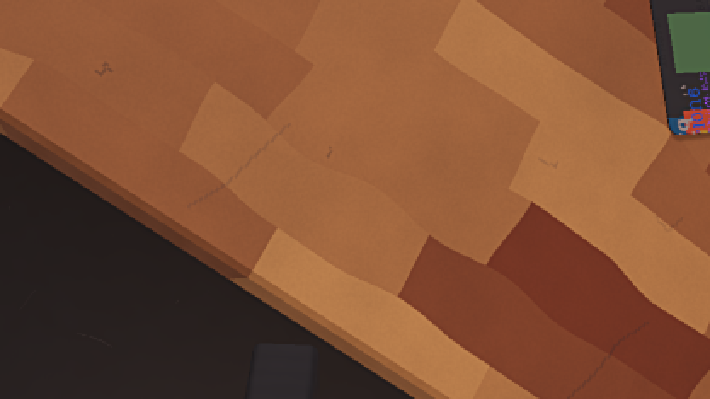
Pixel <128, 386> farther than pixel <177, 109> by (mm)? Answer in JSON.
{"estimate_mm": 589}
Pixel <67, 188> farther than pixel <688, 379> by (mm)? Answer in JSON.
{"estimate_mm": 559}
Find the depth of pixel <600, 232>. [mm] Answer in JSON.
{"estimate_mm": 327}
How far are pixel <600, 232> and pixel <128, 386> from each other (mm)? Answer in JSON.
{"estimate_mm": 630}
